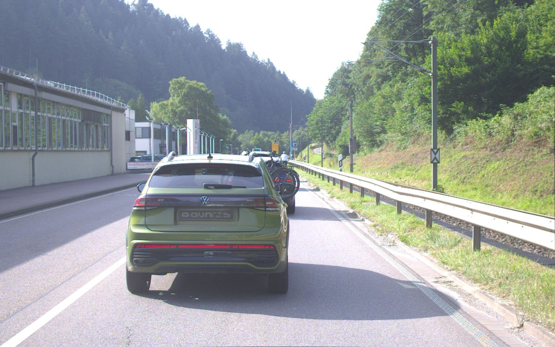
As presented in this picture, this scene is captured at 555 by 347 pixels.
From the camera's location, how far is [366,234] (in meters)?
19.0

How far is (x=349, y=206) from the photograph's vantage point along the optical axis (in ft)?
94.2

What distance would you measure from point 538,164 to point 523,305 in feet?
133

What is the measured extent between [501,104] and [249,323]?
67.0m

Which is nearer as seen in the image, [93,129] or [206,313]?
[206,313]

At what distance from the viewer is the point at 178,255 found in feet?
31.2

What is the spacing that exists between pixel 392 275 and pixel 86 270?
3.96 metres

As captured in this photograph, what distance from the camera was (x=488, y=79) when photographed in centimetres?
7272

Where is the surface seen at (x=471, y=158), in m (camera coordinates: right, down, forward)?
(12.13, -0.72, 61.25)

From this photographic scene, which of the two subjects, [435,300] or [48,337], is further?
[435,300]

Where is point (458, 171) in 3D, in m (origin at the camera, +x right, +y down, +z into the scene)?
(11.02, 0.09, 59.78)

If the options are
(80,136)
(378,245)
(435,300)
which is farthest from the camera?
(80,136)

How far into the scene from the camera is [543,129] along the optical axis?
51.5m

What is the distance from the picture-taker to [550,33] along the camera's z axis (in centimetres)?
7159

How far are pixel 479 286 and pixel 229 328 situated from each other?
3.41 m

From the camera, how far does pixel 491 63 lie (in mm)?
71908

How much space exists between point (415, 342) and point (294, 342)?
0.99 meters

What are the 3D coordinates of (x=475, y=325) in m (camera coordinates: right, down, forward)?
(1.80, 1.39, 8.94)

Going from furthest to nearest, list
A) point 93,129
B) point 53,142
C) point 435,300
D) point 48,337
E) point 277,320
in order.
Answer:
1. point 93,129
2. point 53,142
3. point 435,300
4. point 277,320
5. point 48,337

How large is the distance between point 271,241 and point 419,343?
7.23ft

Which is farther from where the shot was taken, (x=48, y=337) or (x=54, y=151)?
(x=54, y=151)

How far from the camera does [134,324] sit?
357 inches

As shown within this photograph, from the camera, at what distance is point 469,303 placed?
10.3 metres
